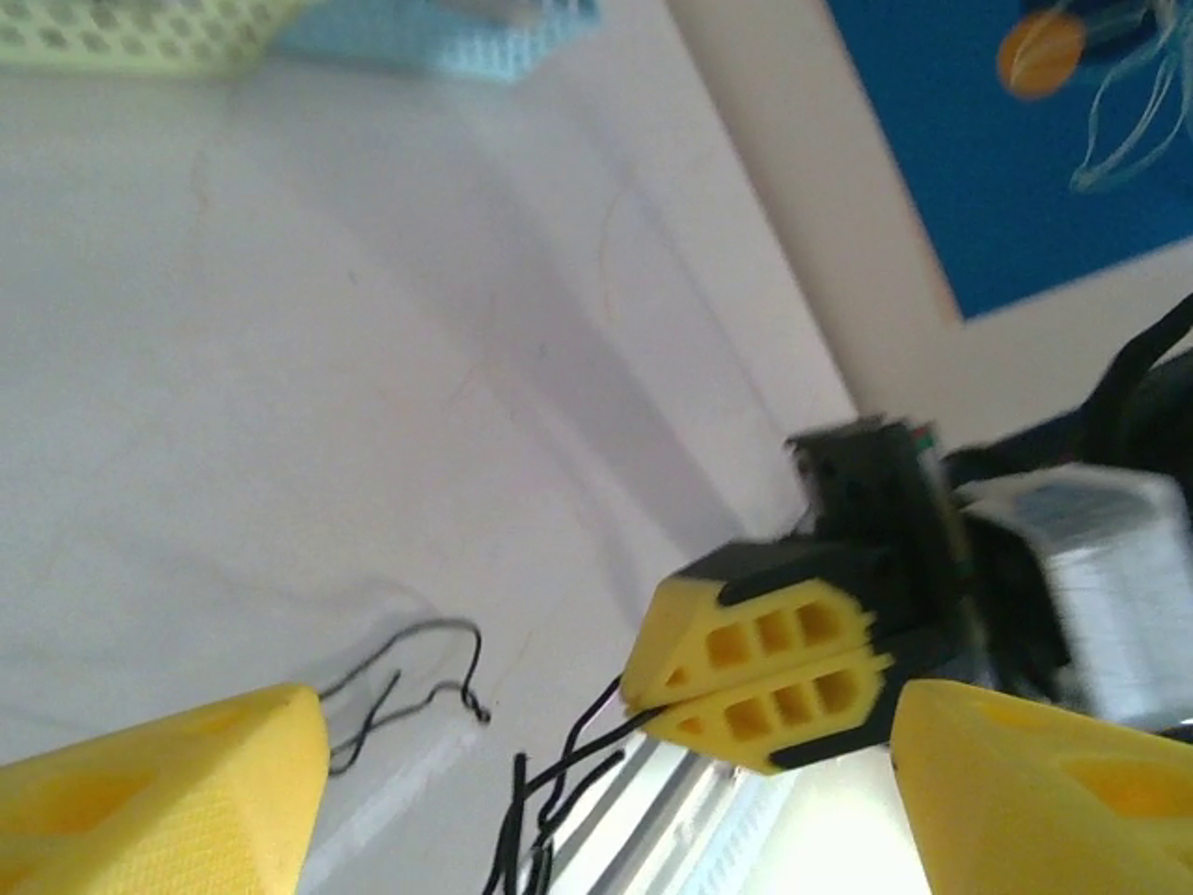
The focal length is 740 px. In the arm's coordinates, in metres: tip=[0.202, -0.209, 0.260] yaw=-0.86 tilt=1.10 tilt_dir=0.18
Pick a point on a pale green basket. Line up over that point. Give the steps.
Pale green basket: at (189, 38)
Spot straight below the gripper: (122, 759)
Error right in the image ≈ -0.051 m, ignoring height (the point only appears right of the landing spot because of the viewpoint)
Error up in the image ≈ 0.284 m
Image right, in the arm's axes = (cos(yaw), sin(yaw)) = (cos(-0.86), sin(-0.86)) = (0.652, -0.758)
Image up, in the arm's axes = (-sin(yaw), cos(yaw)) = (0.758, 0.652)
Move = error right × image right + error up × image up = -0.051 × (0.652, -0.758) + 0.284 × (0.758, 0.652) = (0.182, 0.224) m
Goal = tip + move = (0.202, -0.209) + (0.182, 0.224) = (0.384, 0.015) m
Distance to move = √(0.182² + 0.224²) = 0.289 m
Lined up before the move (within 0.02 m)? 0.289 ≥ 0.02, so no
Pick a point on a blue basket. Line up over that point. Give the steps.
Blue basket: at (424, 36)
Spot straight below the gripper: (122, 759)
Error right in the image ≈ 0.051 m
Error up in the image ≈ 0.374 m
Image right, in the arm's axes = (cos(yaw), sin(yaw)) = (cos(-0.86), sin(-0.86)) = (0.652, -0.758)
Image up, in the arm's axes = (-sin(yaw), cos(yaw)) = (0.758, 0.652)
Move = error right × image right + error up × image up = 0.051 × (0.652, -0.758) + 0.374 × (0.758, 0.652) = (0.317, 0.205) m
Goal = tip + move = (0.202, -0.209) + (0.317, 0.205) = (0.519, -0.004) m
Distance to move = √(0.317² + 0.205²) = 0.378 m
Lined up before the move (within 0.02 m)? 0.378 ≥ 0.02, so no
